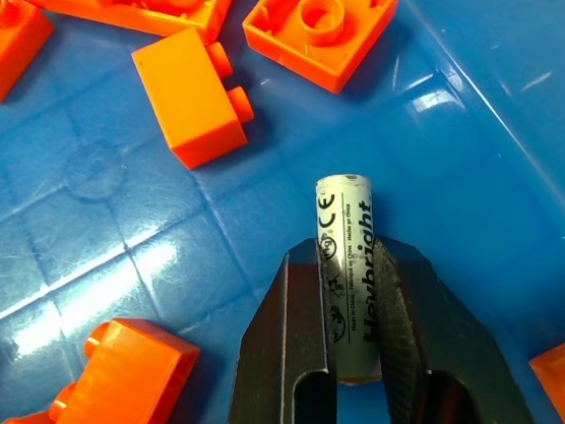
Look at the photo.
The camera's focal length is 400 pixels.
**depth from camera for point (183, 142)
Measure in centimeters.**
10.4cm, roughly.

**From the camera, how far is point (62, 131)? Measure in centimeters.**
12.4cm or so.

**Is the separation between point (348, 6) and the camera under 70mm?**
Nope.

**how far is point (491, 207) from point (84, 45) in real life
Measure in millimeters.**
Around 133mm, point to point.

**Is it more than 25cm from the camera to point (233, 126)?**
Nope.

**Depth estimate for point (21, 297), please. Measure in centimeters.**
Looks like 11.3cm.

